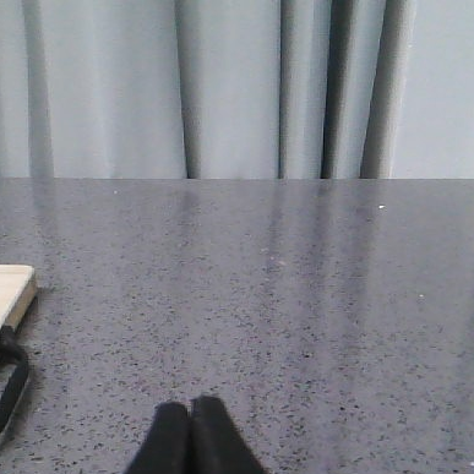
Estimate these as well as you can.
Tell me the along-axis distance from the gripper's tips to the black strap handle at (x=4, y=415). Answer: 12.8 centimetres.
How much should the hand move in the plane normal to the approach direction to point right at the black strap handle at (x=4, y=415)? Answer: 8.2 centimetres to the left, 7.6 centimetres down.
